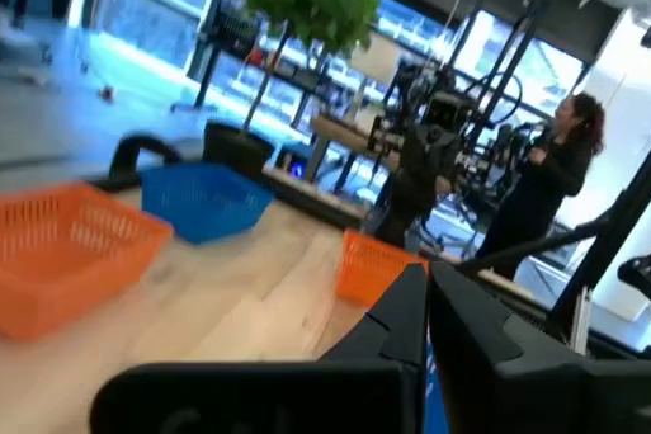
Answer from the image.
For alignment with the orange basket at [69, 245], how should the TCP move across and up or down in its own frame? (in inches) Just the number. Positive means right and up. [-12.2, -4.2]
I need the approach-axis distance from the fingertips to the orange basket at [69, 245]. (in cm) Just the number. 25.1
